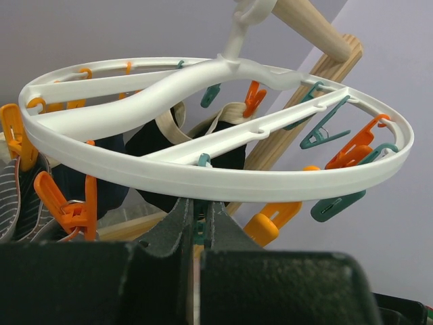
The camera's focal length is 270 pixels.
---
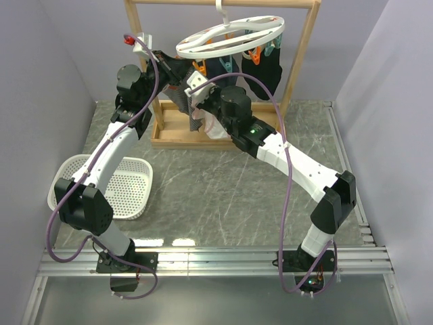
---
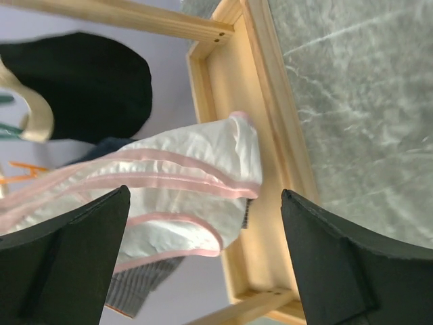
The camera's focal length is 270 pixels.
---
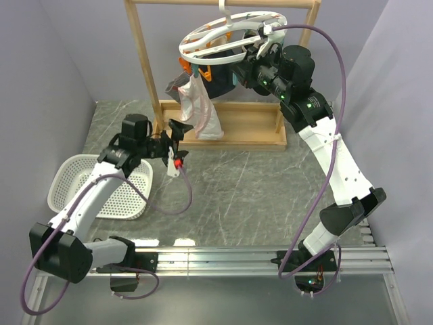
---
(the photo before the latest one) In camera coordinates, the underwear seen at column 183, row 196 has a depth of 11.6 inches.
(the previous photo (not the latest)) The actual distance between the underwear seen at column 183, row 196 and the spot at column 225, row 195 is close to 1.8 inches.
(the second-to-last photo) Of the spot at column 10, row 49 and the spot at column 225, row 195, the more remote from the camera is the spot at column 10, row 49.
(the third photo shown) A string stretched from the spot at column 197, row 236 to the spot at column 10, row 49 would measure 14.8 inches.
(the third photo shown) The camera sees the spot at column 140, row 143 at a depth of 10.4 inches.
